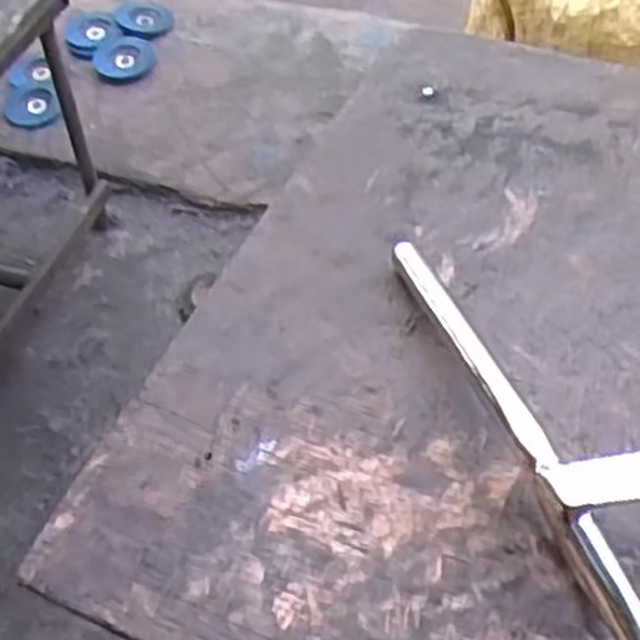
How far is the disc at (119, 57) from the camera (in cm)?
152.6
